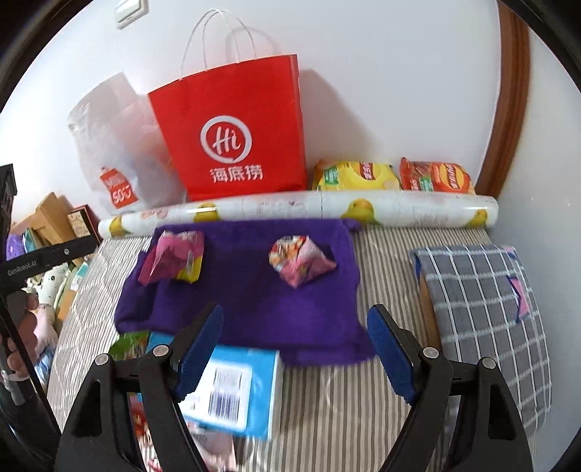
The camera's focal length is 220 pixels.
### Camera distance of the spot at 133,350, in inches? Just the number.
8.0

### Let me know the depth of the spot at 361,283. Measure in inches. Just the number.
12.0

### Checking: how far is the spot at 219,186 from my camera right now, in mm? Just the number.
377

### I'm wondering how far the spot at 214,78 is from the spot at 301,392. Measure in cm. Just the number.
41.3

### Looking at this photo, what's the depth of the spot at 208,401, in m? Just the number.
0.160

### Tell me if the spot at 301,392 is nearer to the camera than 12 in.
yes

